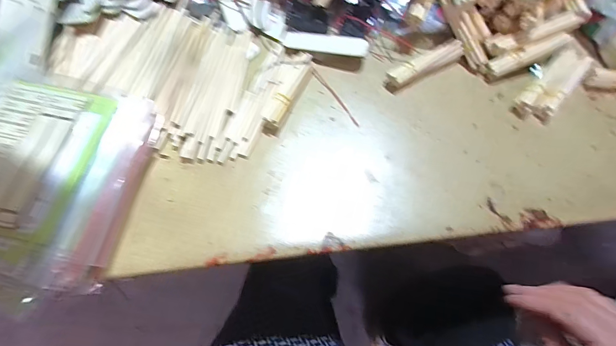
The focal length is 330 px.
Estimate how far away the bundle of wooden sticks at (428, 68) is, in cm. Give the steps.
Edge pixels: (383, 85), (461, 46)
True span ≈ 10.8 cm
Apparent span = √((461 - 383)² + (85 - 46)²) = 87 px
Distance from the camera = focal length · true span / apparent span = 330 · 10.8 / 87 = 41.0 cm
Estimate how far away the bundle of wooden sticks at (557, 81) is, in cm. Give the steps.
Edge pixels: (579, 51), (522, 119)
True span ≈ 10.9 cm
Apparent span = √((579 - 522)² + (119 - 51)²) = 89 px
Distance from the camera = focal length · true span / apparent span = 330 · 10.9 / 89 = 40.4 cm
